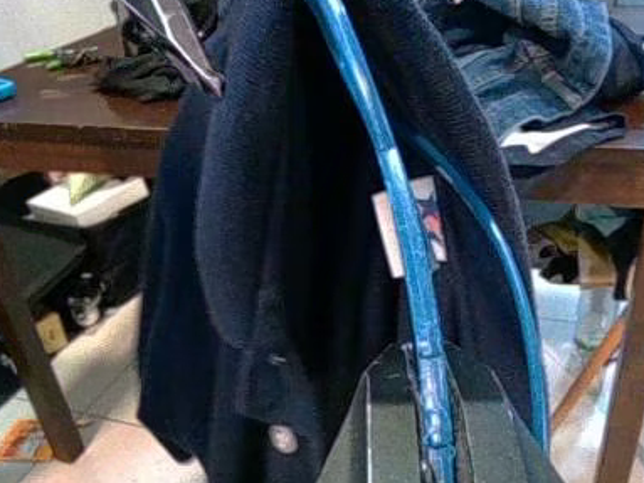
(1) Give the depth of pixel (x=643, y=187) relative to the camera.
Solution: 69.9 cm
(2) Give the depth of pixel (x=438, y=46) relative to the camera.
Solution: 12.9 cm
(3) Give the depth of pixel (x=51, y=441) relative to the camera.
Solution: 128.4 cm
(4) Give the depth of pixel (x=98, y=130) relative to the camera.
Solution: 89.2 cm
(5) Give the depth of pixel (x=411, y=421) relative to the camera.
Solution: 7.9 cm
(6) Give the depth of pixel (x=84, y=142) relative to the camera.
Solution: 91.0 cm
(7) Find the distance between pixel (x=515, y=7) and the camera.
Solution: 72.7 cm
